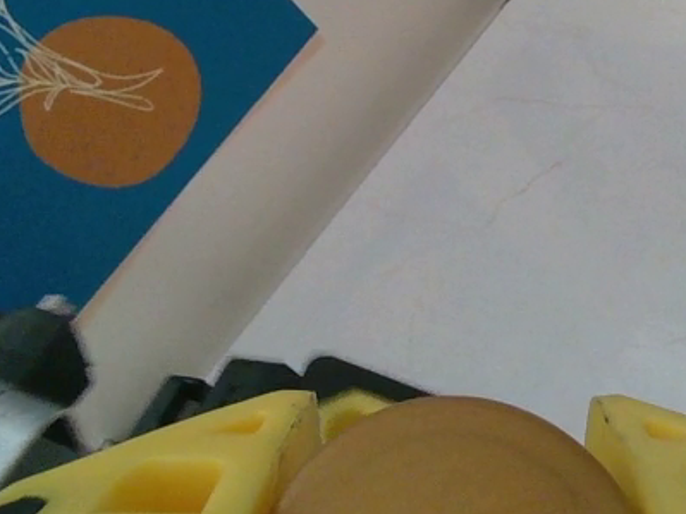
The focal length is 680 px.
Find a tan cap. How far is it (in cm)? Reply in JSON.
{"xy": [442, 497], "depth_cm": 6.5}
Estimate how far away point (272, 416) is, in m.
0.08
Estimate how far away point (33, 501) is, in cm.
6.3
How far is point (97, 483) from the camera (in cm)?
6.6
